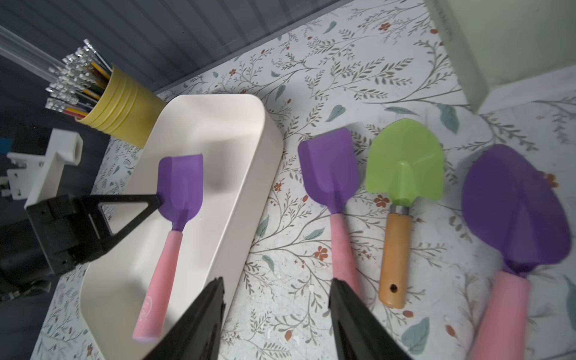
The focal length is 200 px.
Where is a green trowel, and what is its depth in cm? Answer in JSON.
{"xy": [405, 173], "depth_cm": 21.8}
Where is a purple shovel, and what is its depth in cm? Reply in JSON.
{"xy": [181, 170], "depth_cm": 26.6}
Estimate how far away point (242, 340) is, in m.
0.26
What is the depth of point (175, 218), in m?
0.26
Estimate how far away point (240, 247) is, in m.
0.26
